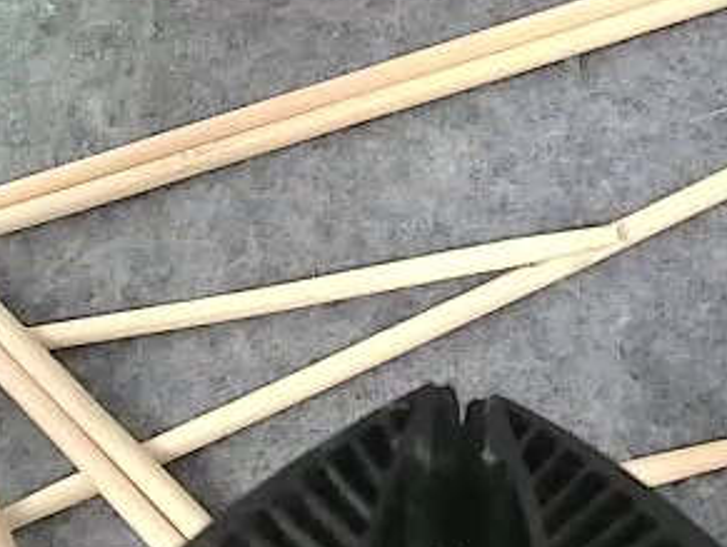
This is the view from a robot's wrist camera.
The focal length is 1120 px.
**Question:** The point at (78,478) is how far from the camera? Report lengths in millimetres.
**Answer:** 239 mm from the camera.

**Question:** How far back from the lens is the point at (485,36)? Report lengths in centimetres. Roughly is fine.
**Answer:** Around 24 cm.

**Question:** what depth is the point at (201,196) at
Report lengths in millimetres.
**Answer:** The camera is 255 mm from the point at (201,196).

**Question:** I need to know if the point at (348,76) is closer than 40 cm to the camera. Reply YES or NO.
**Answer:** YES.

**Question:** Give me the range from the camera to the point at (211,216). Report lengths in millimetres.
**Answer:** About 252 mm from the camera.

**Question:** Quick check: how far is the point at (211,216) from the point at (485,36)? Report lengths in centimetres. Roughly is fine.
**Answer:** About 7 cm, straight-line.

